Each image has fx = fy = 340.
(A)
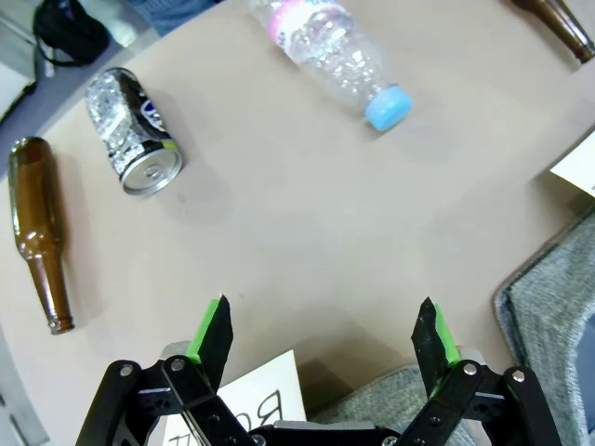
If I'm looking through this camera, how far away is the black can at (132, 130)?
22.1 centimetres

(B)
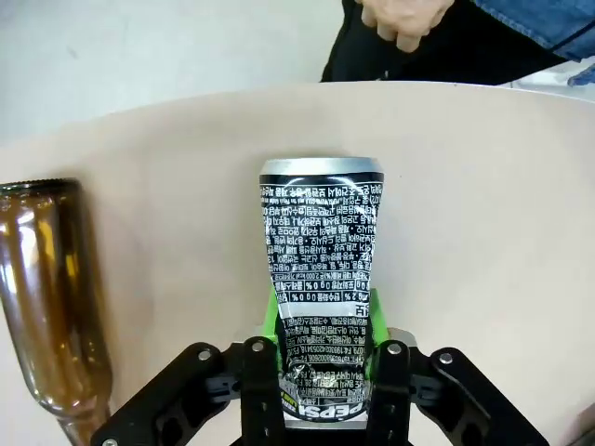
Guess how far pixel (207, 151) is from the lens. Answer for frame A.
26.1 centimetres

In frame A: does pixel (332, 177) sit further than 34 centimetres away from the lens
No

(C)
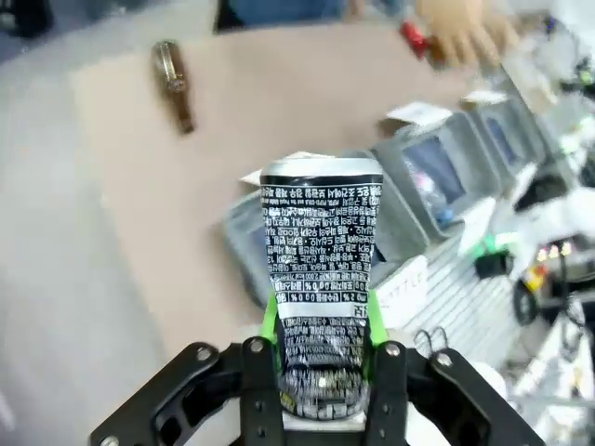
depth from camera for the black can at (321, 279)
11.8 centimetres

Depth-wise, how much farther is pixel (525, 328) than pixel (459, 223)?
35.6 centimetres

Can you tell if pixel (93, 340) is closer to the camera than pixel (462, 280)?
No

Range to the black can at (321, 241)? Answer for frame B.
11.8 centimetres

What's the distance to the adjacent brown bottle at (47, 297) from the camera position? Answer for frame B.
11.6 centimetres

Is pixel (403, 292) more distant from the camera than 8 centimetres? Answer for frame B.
Yes

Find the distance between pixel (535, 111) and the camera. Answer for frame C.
147.6 centimetres

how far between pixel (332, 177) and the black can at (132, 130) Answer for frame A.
15.2 centimetres

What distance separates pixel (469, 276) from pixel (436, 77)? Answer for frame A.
15.8 centimetres

